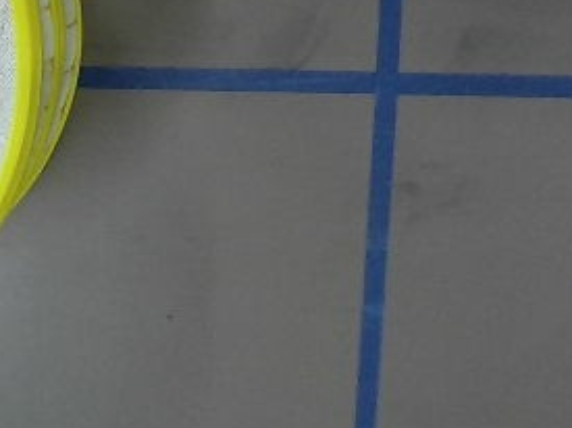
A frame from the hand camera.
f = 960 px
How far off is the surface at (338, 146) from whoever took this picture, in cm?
About 42.9cm

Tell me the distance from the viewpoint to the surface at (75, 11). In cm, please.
About 37.9cm

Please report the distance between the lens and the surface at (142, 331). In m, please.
About 0.440m

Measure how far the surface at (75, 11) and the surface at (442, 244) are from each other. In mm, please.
About 193mm

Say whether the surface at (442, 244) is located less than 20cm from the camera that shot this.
No

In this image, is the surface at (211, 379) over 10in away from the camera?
Yes

